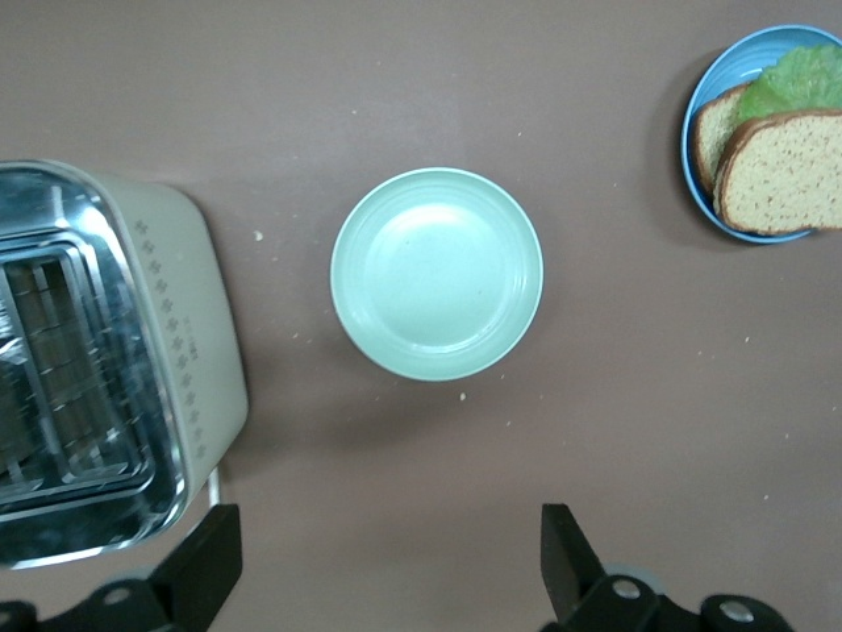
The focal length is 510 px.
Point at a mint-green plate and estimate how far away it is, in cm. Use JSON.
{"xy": [437, 266], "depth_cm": 49.1}
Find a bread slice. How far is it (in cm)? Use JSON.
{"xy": [779, 177], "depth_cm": 45.9}
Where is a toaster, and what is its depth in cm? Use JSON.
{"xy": [124, 404], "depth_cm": 31.2}
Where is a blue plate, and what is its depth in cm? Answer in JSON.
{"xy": [765, 46], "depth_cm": 48.3}
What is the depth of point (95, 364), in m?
0.306
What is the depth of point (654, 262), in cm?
52.0
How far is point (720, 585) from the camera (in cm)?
59.6
